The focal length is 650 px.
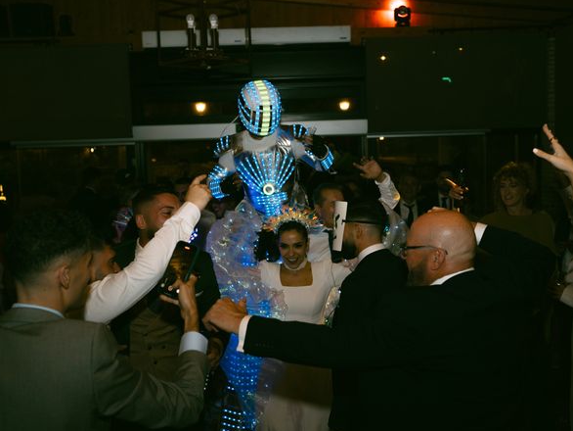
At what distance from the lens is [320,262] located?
3.68 meters

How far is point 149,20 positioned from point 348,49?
280cm

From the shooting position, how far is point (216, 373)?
14.5 ft

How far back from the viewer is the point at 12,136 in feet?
27.6

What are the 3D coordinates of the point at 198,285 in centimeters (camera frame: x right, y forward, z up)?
(-38, 282, -30)

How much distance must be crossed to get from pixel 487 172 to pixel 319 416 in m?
6.11

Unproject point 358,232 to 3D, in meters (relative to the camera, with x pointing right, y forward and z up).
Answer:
(0.32, 2.93, -0.08)

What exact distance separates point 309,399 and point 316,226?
1.14 metres

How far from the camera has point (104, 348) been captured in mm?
1617

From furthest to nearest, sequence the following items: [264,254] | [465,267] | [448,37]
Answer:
1. [448,37]
2. [264,254]
3. [465,267]

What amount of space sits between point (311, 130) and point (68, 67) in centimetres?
532

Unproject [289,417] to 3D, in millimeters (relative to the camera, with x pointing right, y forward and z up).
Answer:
(18, 3323, -1034)

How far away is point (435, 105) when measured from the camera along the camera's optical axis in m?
8.30

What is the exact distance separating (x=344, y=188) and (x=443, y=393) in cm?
419

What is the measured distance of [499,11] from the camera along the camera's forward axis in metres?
8.49

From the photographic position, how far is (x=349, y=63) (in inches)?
333

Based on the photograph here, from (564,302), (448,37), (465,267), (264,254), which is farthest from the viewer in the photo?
(448,37)

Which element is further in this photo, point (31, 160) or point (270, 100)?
point (31, 160)

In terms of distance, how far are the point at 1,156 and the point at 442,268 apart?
26.4ft

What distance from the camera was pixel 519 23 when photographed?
851 centimetres

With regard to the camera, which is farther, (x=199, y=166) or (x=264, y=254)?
(x=199, y=166)

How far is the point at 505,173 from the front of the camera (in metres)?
4.55
